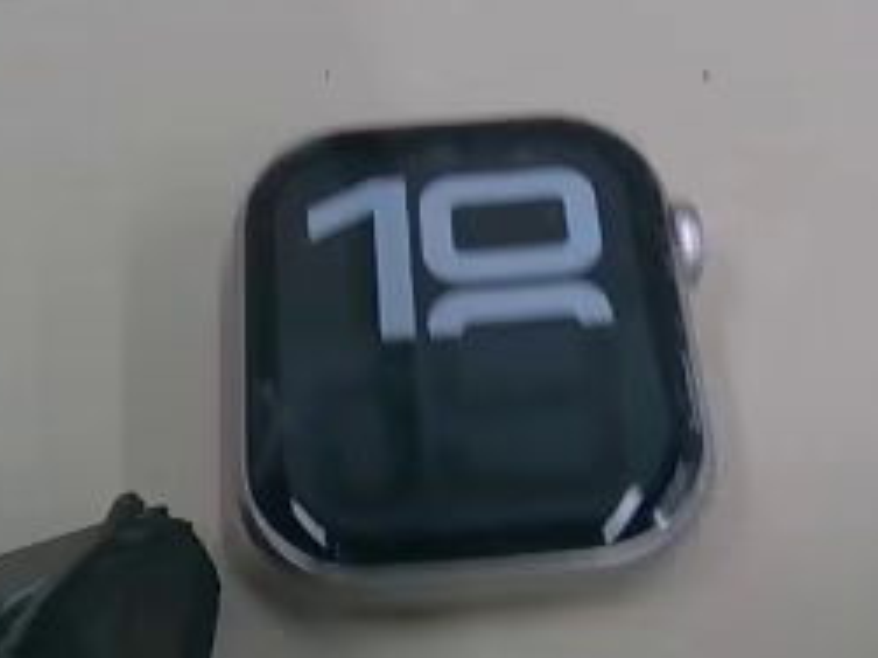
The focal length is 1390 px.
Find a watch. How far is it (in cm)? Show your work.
Position in the image: (463, 386)
Edge pixels: (238, 368), (693, 351)
Size in the image = sqrt((693 - 238)^2 + (368 - 351)^2) = 455 px
Actual size ≈ 3.4 cm
Distance from the camera = focal length * actual size / size in the image = 1390 * 3.4 / 455 = 10.4 cm
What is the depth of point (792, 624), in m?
0.10
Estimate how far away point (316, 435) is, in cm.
9.9
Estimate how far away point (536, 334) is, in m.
0.10
